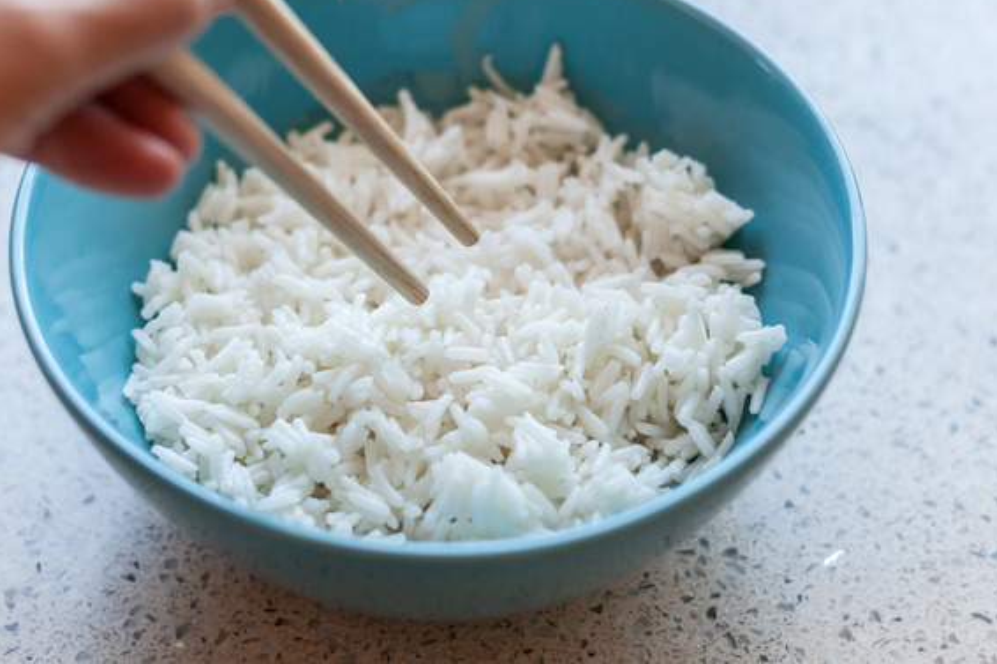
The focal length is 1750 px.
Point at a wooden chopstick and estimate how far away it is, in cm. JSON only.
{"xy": [280, 164], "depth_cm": 28.9}
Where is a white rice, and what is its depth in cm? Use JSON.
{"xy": [485, 356], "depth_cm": 33.0}
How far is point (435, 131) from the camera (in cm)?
39.9
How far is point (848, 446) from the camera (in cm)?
35.8
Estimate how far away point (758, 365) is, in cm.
32.5
